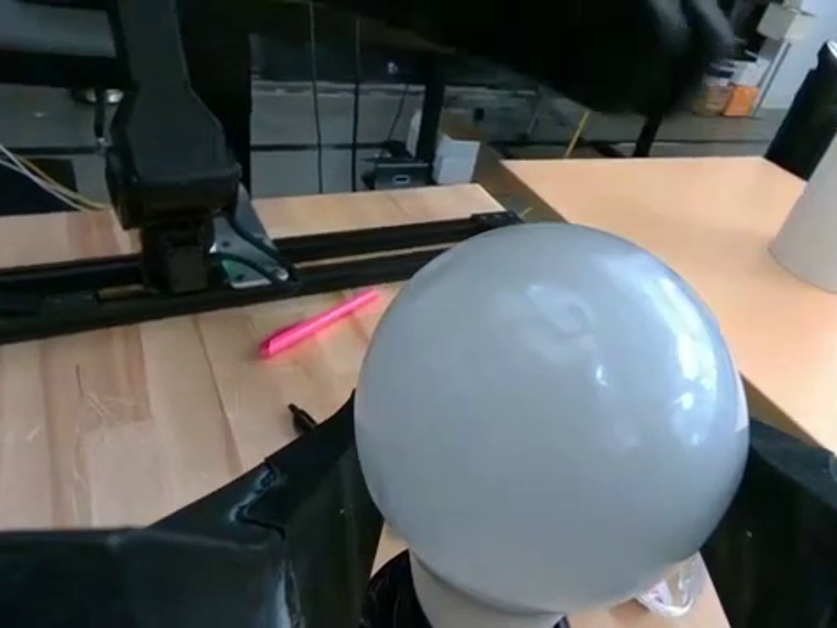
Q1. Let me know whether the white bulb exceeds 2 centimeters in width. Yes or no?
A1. yes

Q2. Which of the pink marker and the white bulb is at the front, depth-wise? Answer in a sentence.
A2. It's the white bulb.

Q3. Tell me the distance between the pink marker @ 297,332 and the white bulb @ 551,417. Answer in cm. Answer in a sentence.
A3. That's roughly 39.4 centimeters.

